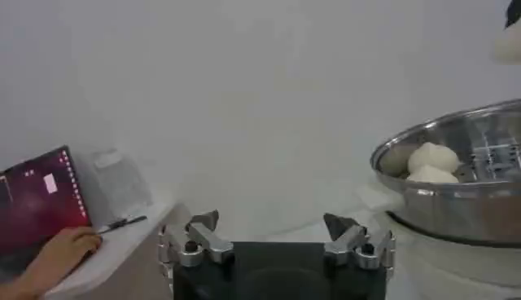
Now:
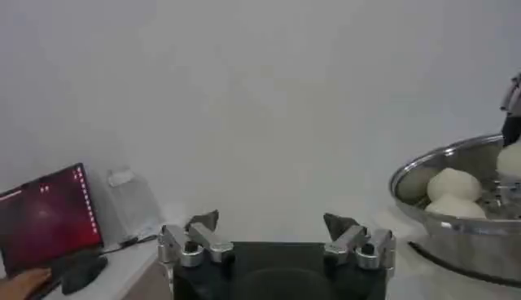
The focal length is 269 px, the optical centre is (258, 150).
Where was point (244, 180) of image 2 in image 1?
[232, 161]
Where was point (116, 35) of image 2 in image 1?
[97, 12]
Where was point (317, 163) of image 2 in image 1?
[304, 143]
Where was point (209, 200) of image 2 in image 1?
[197, 181]
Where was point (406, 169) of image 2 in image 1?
[388, 144]
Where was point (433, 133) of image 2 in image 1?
[416, 111]
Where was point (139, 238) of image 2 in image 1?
[127, 220]
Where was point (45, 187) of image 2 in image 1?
[30, 172]
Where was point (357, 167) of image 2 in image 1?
[343, 146]
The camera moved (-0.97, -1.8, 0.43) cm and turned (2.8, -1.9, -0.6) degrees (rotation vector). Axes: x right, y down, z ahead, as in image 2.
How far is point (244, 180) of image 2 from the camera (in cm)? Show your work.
Same point in image 1: (232, 161)
Lens distortion: small
Corrected for the turn = (232, 161) rotated by (-2.8, 1.9, 0.6) degrees = (241, 174)
Shift in y = 174 - 180 = -6 px, too small to triangulate
Estimated depth ≈ 75.9 cm
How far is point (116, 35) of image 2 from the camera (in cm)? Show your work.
Same point in image 1: (97, 12)
Lens distortion: small
Corrected for the turn = (97, 12) rotated by (-2.8, 1.9, 0.6) degrees = (114, 29)
Shift in y = 29 - 35 = -6 px, too small to triangulate
Estimated depth ≈ 72.5 cm
